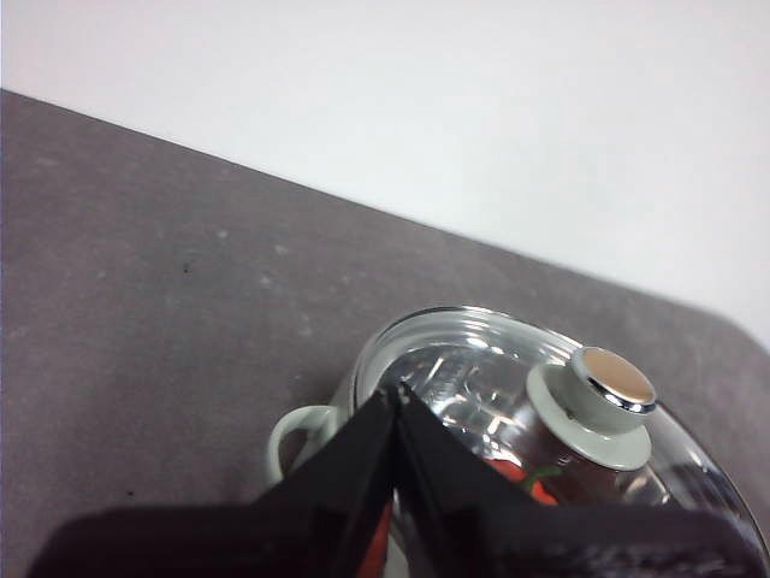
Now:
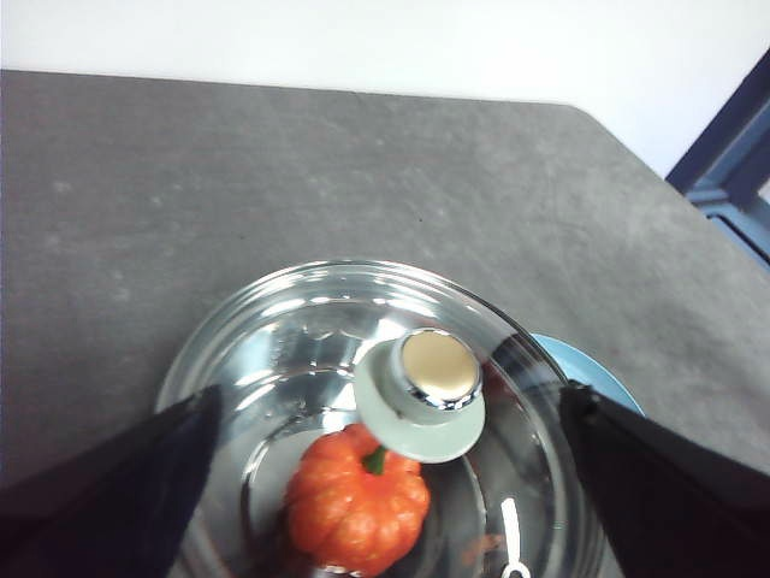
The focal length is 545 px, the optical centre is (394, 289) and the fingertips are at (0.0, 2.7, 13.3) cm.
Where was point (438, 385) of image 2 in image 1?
[616, 389]
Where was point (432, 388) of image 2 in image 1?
[611, 388]
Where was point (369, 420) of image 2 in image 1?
[545, 412]
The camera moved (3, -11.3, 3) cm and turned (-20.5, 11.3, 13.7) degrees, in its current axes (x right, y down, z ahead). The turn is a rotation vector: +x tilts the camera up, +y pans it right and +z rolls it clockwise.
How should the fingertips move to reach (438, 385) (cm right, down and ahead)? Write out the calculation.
Same point in image 1: (616, 389)
Lens distortion: small
With the camera's turn undone = (616, 389) rotated by (20.5, -11.3, -13.7) degrees = (494, 152)
Shift in y = 152 - 385 = -233 px
Pixels from centre = 152 - 289 = -137 px
Depth = (focal length · move down - pixels from centre · move ahead) / shift = (545 · (-11.3) - (-137) · 3) / (-233) = (-6158.5 - (-411)) / (-233) = -5747.5 / (-233) = 24.7 cm
Right of the camera = (x - centre x) · depth / focal length = (438 - 394) · 24.7 / 545 = 2.0 cm
Down from the camera = (y - centre y) · depth / focal length = (385 - 289) · 24.7 / 545 = 4.4 cm
From the fingertips = (right, down, depth) - fingertips = (2.0, 4.4, 24.7) - (0.0, 2.7, 13.3) = (2.0, 1.7, 11.4) cm
Between the fingers? no
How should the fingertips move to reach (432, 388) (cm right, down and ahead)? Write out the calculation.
Same point in image 1: (611, 388)
Lens distortion: small
With the camera's turn undone = (611, 388) rotated by (20.5, -11.3, -13.7) degrees = (490, 152)
Shift in y = 152 - 388 = -236 px
Pixels from centre = 152 - 289 = -137 px
Depth = (focal length · move down - pixels from centre · move ahead) / shift = (545 · (-11.3) - (-137) · 3) / (-236) = (-6158.5 - (-411)) / (-236) = -5747.5 / (-236) = 24.4 cm
Right of the camera = (x - centre x) · depth / focal length = (432 - 394) · 24.4 / 545 = 1.7 cm
Down from the camera = (y - centre y) · depth / focal length = (388 - 289) · 24.4 / 545 = 4.4 cm
From the fingertips = (right, down, depth) - fingertips = (1.7, 4.4, 24.4) - (0.0, 2.7, 13.3) = (1.7, 1.7, 11.1) cm
Between the fingers? no
